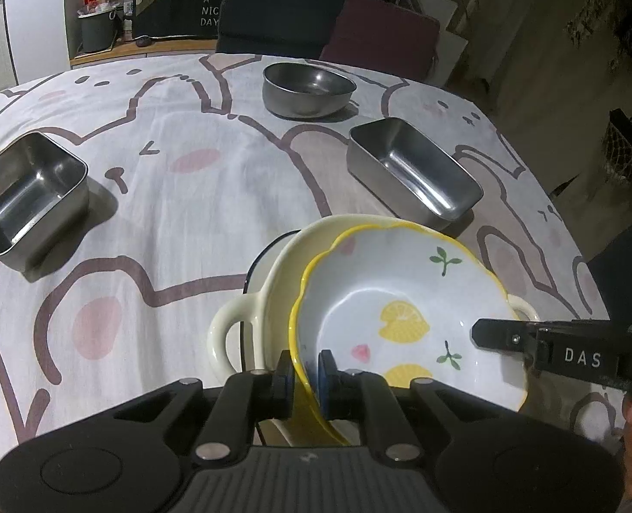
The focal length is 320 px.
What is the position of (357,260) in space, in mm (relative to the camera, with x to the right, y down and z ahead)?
(25, 2, 195)

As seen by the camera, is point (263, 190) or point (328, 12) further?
point (328, 12)

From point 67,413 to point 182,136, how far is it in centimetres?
27.9

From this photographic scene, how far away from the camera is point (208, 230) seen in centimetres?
24.8

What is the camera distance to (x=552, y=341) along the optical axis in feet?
0.41

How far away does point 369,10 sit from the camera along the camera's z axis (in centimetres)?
138.8

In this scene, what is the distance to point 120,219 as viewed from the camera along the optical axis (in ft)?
0.76

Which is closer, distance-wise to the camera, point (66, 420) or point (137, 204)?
point (66, 420)

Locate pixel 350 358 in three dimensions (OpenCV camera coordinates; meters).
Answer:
(0.020, 0.057, 0.175)

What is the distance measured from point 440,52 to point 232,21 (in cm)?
170.3

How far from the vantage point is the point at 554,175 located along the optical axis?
194.8 cm

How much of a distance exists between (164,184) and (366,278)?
195mm

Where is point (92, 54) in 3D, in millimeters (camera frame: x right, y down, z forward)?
(-1325, -1270, 1310)

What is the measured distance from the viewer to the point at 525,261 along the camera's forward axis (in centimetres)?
34.1

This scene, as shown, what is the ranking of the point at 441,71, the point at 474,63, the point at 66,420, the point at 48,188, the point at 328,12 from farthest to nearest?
the point at 474,63, the point at 441,71, the point at 328,12, the point at 48,188, the point at 66,420

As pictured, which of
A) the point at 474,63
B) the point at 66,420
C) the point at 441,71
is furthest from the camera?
the point at 474,63

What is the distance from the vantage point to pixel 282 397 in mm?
95

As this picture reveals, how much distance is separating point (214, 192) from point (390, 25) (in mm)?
1862

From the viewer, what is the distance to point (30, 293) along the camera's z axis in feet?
0.57

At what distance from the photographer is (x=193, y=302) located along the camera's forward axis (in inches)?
8.35

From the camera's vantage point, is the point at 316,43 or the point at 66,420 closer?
the point at 66,420

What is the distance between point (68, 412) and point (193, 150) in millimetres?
257

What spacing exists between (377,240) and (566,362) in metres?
0.13
